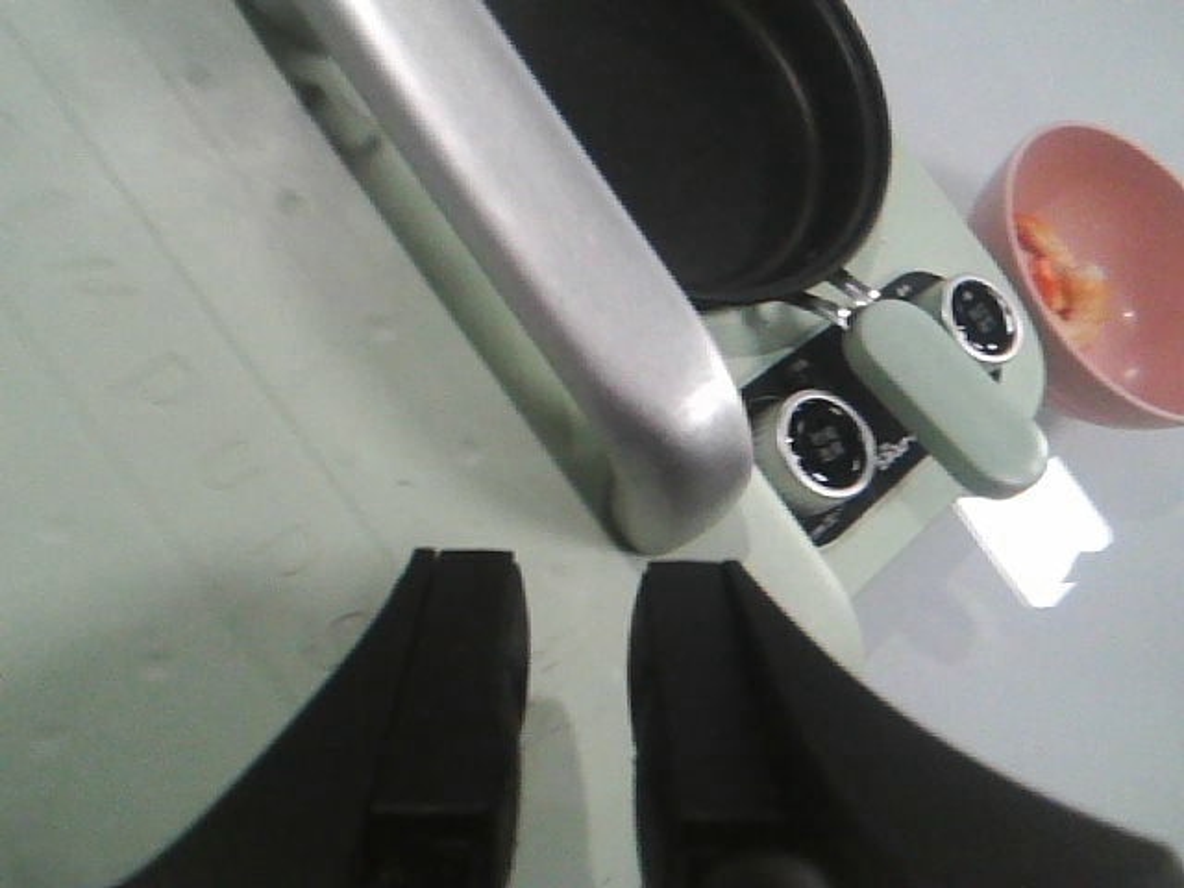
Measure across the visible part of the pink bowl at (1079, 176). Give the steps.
Physical span ≈ 12.5 cm
Edges: (1076, 124), (1076, 415)
Span in the image = 415 − 124 = 291 px
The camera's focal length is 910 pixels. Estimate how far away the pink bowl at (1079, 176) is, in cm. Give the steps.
Distance = focal length × physical span ÷ span in the image = 910 × 12.5 ÷ 291 = 39.1 cm
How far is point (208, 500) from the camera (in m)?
0.159
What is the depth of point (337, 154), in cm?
17.6
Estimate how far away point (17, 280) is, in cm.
16.1
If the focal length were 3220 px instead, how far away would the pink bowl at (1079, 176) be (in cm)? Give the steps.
Distance = focal length × physical span ÷ span in the image = 3220 × 12.5 ÷ 291 = 138.3 cm
